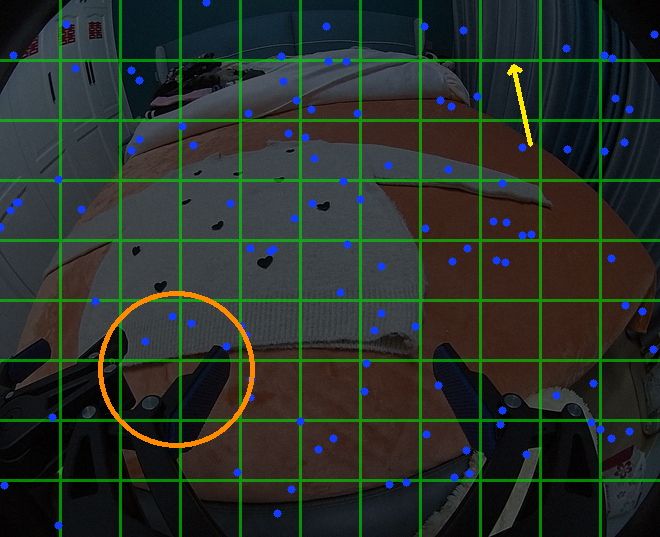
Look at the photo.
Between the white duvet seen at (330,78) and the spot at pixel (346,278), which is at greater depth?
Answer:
The white duvet seen at (330,78).
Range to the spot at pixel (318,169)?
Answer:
About 44.8 cm.
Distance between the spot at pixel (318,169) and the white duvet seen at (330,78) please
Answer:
About 75.5 cm.
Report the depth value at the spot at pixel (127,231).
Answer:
About 37.1 cm.
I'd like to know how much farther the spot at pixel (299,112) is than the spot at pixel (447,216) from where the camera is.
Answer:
About 46.2 cm.
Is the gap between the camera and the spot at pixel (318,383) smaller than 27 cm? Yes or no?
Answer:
Yes.
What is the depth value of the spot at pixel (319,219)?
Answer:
About 34.3 cm.
